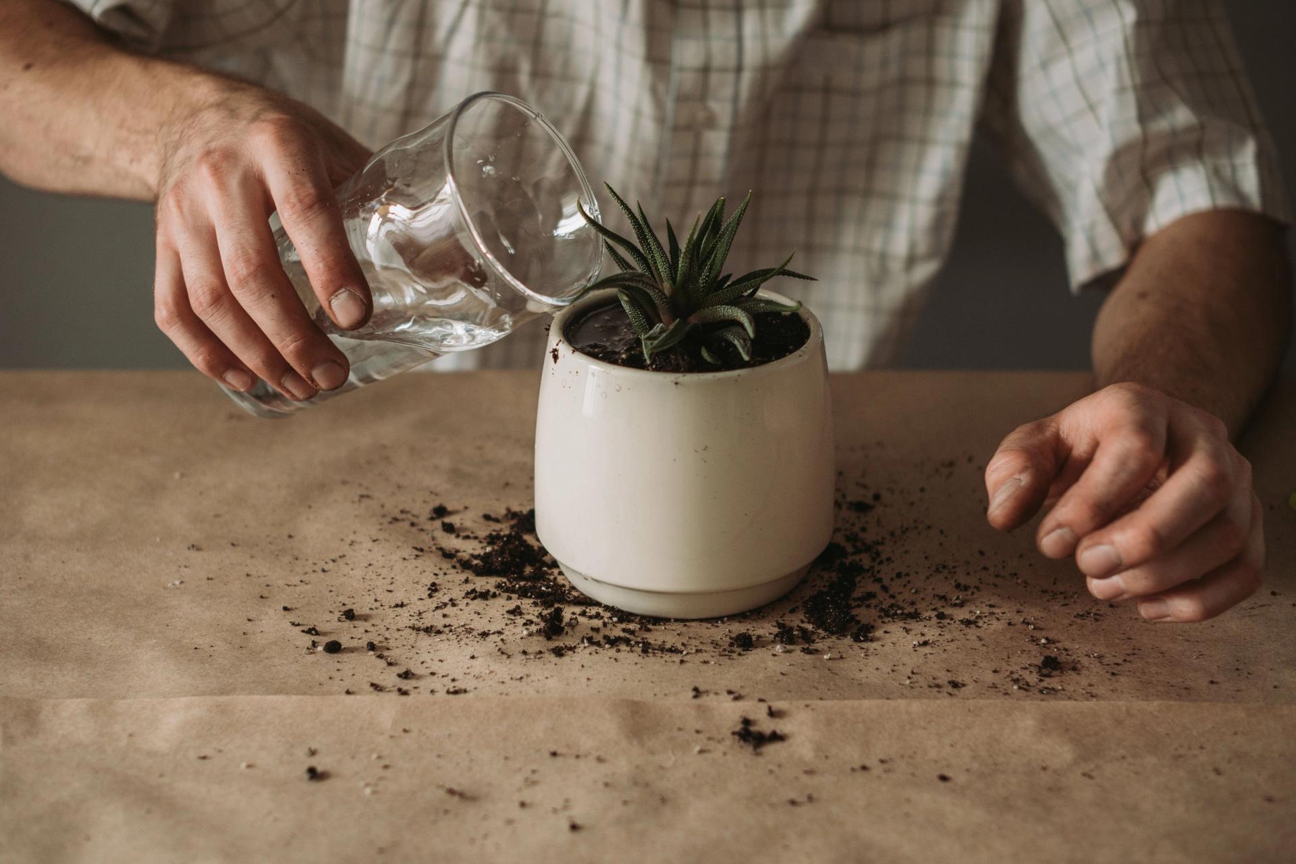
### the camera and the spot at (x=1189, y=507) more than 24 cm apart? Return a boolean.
true

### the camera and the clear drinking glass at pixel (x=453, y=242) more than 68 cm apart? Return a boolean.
false

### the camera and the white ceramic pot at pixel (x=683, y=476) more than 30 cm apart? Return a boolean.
true

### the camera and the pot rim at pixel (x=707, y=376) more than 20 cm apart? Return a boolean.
true

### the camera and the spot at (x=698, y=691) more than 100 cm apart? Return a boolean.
false

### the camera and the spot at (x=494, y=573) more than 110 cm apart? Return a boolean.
false

